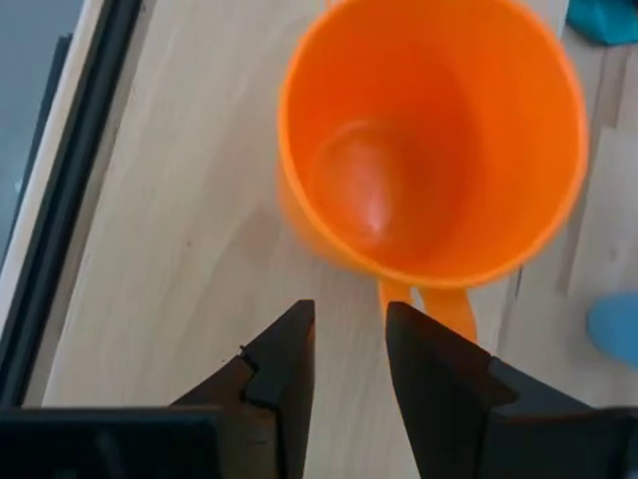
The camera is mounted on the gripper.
Query: So how far away from us is the spot at pixel (x=501, y=367) in this picture (millimeters)?
Result: The camera sees the spot at pixel (x=501, y=367) at a depth of 70 millimetres.
Query: depth of the spot at pixel (x=193, y=69)
Use millimeters.
Result: The estimated depth of the spot at pixel (x=193, y=69) from the camera is 200 millimetres.
Query: Tell me the distance from the viewpoint to the spot at pixel (x=375, y=109). Use millimeters.
Result: The estimated depth of the spot at pixel (x=375, y=109) from the camera is 169 millimetres.
Query: Please tell me the depth of the spot at pixel (x=529, y=89) as seen from the camera. Use millimeters.
Result: The spot at pixel (x=529, y=89) is at a depth of 130 millimetres.
Query: the spot at pixel (x=25, y=103) or the spot at pixel (x=193, y=358) nearer to camera
Result: In the comparison between the spot at pixel (x=25, y=103) and the spot at pixel (x=193, y=358), the closer to the camera is the spot at pixel (x=193, y=358).
